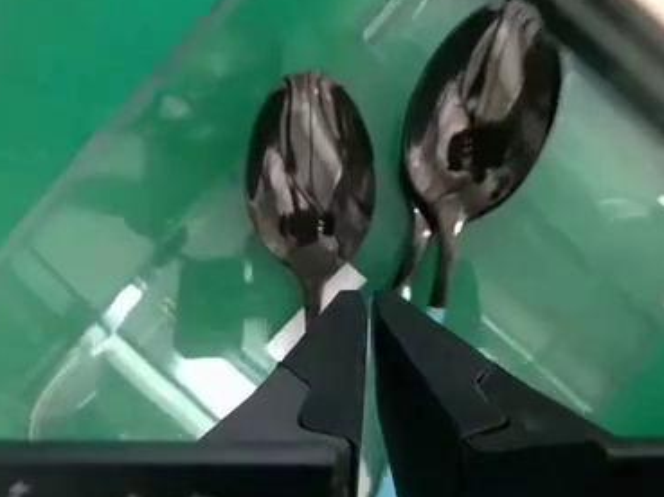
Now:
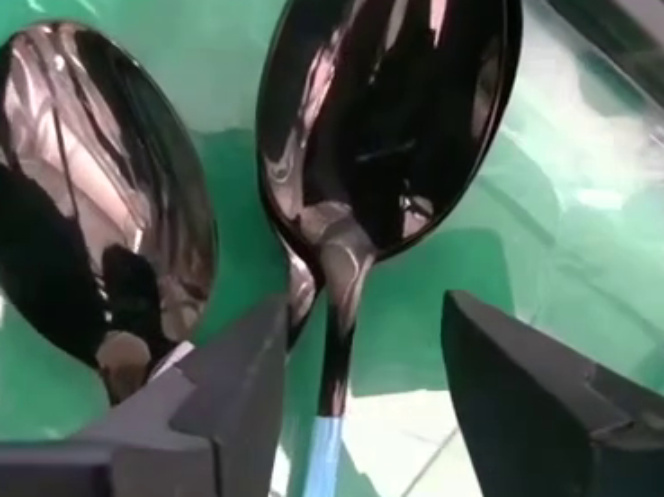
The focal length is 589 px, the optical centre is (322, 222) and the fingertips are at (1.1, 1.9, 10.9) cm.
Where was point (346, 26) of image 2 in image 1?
[461, 84]
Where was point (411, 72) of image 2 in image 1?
[498, 111]
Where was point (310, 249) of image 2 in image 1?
[427, 204]
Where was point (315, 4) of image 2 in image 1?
[442, 69]
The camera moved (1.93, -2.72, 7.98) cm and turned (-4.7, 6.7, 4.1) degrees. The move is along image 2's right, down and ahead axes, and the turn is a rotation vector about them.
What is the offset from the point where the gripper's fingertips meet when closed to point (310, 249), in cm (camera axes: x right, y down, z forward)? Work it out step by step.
In image 1: (427, 204)
Lens distortion: small
With the camera's turn undone = (427, 204) rotated by (4.7, -6.7, -4.1) degrees = (354, 151)
Parallax in y = 151 - 249 = -98 px
Pixels from centre = 151 - 222 = -71 px
Depth = (focal length × move down - pixels from centre × move ahead) / parallax = (589 × (-2.72) - (-71) × 7.98) / (-98) = (-1602.08 - (-566.58)) / (-98) = -1035.5 / (-98) = 10.6 cm
Right of the camera = (x - centre x) × depth / focal length = (310 - 322) × 10.6 / 589 = -0.2 cm
Down from the camera = (y - centre y) × depth / focal length = (249 - 222) × 10.6 / 589 = 0.5 cm
Offset = (right, down, depth) - fingertips = (-0.2, 0.5, 10.6) - (1.1, 1.9, 10.9) = (-1.3, -1.4, -0.3) cm
Would the fingertips close on that exact spot? maybe
